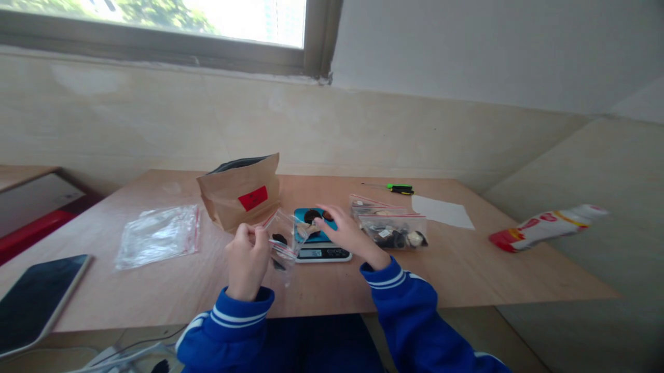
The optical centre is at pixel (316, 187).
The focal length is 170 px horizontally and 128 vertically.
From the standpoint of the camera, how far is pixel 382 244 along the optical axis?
1.243ft

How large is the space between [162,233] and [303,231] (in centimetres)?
31.7

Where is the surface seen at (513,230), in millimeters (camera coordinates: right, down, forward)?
(481, 139, 405)

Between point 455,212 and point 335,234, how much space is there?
48.7 centimetres

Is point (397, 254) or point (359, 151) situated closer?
point (397, 254)

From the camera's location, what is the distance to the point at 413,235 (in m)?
0.384

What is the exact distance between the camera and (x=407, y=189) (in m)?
0.618

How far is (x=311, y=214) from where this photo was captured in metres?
0.439

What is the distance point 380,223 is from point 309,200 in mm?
217

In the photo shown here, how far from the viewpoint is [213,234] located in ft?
1.314

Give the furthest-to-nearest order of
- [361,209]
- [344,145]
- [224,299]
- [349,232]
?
[344,145], [361,209], [349,232], [224,299]

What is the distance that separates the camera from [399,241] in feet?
1.241

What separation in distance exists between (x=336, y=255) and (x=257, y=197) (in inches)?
9.68

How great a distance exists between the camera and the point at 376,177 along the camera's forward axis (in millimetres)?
668

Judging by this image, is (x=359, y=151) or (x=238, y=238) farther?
(x=359, y=151)

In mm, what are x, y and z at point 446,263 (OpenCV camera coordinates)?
(305, 237, 390)

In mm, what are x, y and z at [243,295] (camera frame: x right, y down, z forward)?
(-91, 178, 205)

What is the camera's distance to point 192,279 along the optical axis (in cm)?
30.9

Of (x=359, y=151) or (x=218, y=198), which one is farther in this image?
(x=359, y=151)

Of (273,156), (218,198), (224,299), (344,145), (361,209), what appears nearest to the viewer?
(224,299)

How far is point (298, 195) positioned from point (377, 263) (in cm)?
34.2

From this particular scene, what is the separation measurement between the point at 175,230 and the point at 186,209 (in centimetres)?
7.8

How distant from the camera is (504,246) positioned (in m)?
0.418
